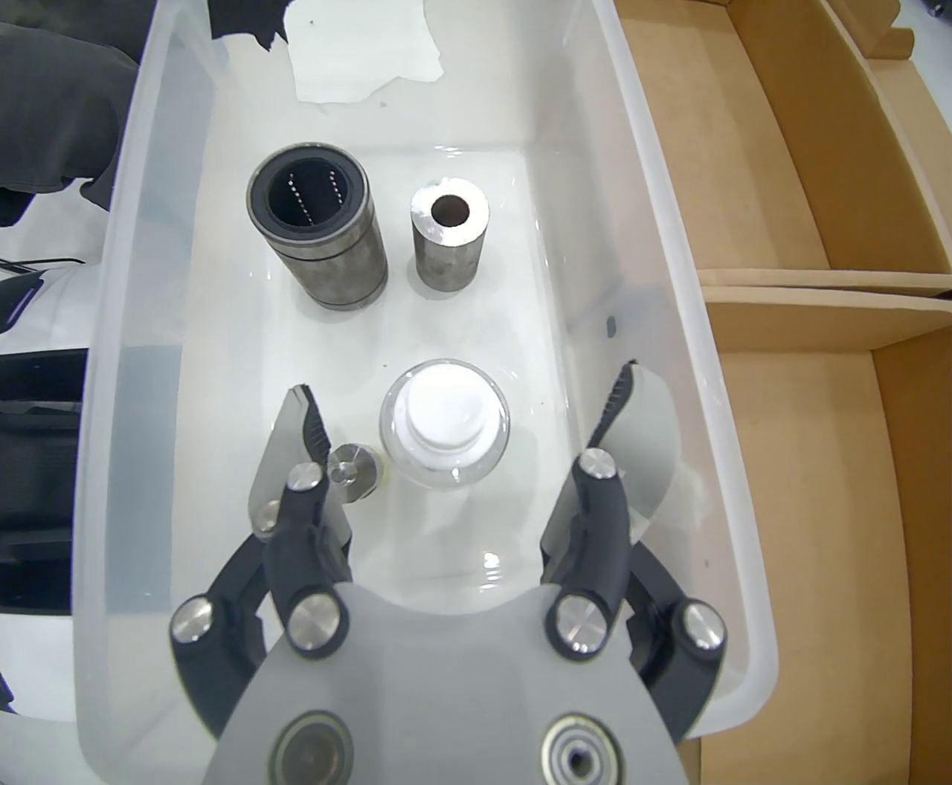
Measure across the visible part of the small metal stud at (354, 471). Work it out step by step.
True size ~ 2.5 cm
Opposite edges: (342, 444), (366, 496)
Size in the image = sqrt((366 - 342)**2 + (496 - 444)**2) = 57 px
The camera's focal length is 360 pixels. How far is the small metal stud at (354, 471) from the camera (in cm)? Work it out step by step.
Distance from the camera = focal length * true size / size in the image = 360 * 2.5 / 57 = 15.8 cm
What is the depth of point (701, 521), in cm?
11.3
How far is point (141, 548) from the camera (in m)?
0.11
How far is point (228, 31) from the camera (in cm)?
15.5
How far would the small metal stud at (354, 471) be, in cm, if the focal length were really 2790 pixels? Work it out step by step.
Distance from the camera = focal length * true size / size in the image = 2790 * 2.5 / 57 = 122.4 cm
